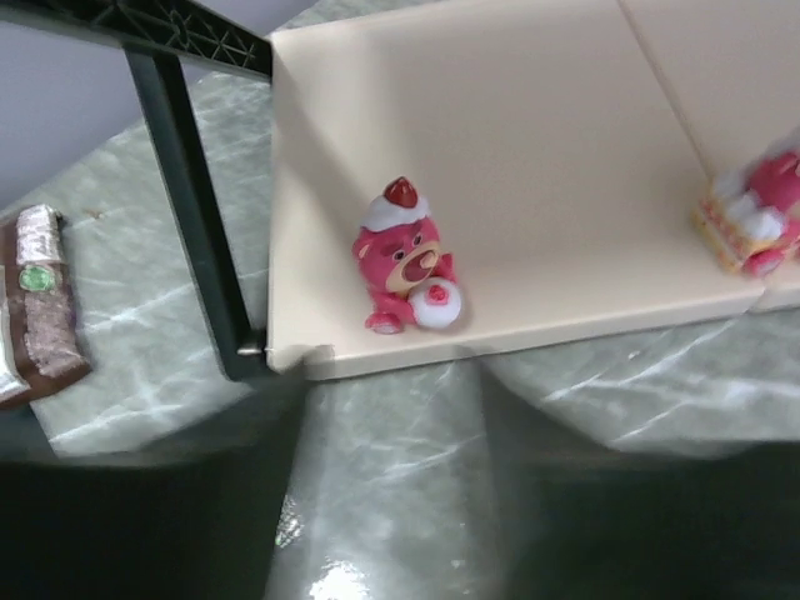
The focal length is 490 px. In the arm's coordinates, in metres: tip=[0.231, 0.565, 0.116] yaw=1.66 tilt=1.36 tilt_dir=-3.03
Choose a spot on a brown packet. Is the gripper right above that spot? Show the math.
Brown packet: pixel (38, 306)
Spot straight below the gripper: (428, 430)
Offset right in the image ≈ -0.213 m
Offset up in the image ≈ 0.066 m
Image right, in the arm's axes = (cos(yaw), sin(yaw)) = (cos(1.66), sin(1.66)) = (-0.089, 0.996)
Image up, in the arm's axes = (-sin(yaw), cos(yaw)) = (-0.996, -0.089)
Move = offset right · image right + offset up · image up = -0.213 · (-0.089, 0.996) + 0.066 · (-0.996, -0.089) = (-0.047, -0.218) m
New position = tip + move = (0.231, 0.565) + (-0.047, -0.218) = (0.184, 0.347) m
Length of the move = √((-0.047)² + (-0.218)²) = 0.223 m
Lined up (within 0.02 m)? 0.223 ≥ 0.02, so no
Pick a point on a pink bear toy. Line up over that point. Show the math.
Pink bear toy: pixel (406, 269)
Spot straight below the gripper: (428, 430)
Offset right in the image ≈ 0.000 m
Offset up in the image ≈ 0.045 m
Image right, in the arm's axes = (cos(yaw), sin(yaw)) = (cos(1.66), sin(1.66)) = (-0.089, 0.996)
Image up, in the arm's axes = (-sin(yaw), cos(yaw)) = (-0.996, -0.089)
Move = offset right · image right + offset up · image up = 0.000 · (-0.089, 0.996) + 0.045 · (-0.996, -0.089) = (-0.045, -0.004) m
New position = tip + move = (0.231, 0.565) + (-0.045, -0.004) = (0.186, 0.561) m
Length of the move = √((-0.045)² + (-0.004)²) = 0.045 m
Lined up before moving (within 0.02 m)? 0.045 ≥ 0.02, so no
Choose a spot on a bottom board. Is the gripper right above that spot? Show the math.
Bottom board: pixel (525, 150)
Spot straight below the gripper: (428, 430)
Offset right in the image ≈ 0.059 m
Offset up in the image ≈ 0.141 m
Image right, in the arm's axes = (cos(yaw), sin(yaw)) = (cos(1.66), sin(1.66)) = (-0.089, 0.996)
Image up, in the arm's axes = (-sin(yaw), cos(yaw)) = (-0.996, -0.089)
Move = offset right · image right + offset up · image up = 0.059 · (-0.089, 0.996) + 0.141 · (-0.996, -0.089) = (-0.146, 0.046) m
New position = tip + move = (0.231, 0.565) + (-0.146, 0.046) = (0.085, 0.611) m
Length of the move = √((-0.146)² + 0.046²) = 0.153 m
Lined up (within 0.02 m)? 0.153 ≥ 0.02, so no
